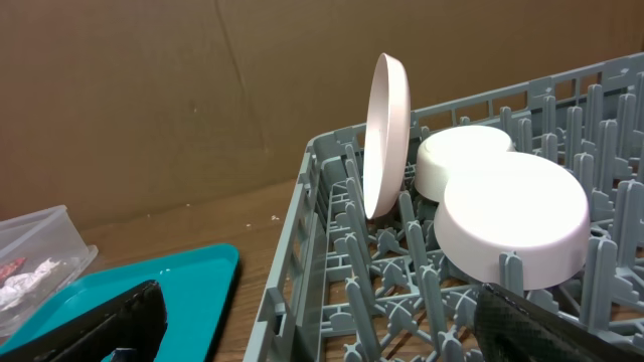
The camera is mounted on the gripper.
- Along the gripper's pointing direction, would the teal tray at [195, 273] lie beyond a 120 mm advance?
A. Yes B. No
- A. Yes
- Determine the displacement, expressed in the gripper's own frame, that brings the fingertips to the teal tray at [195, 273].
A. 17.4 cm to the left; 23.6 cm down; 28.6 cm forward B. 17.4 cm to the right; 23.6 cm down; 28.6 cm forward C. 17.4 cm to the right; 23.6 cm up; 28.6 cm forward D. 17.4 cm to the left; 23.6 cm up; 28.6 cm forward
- A. 17.4 cm to the left; 23.6 cm down; 28.6 cm forward
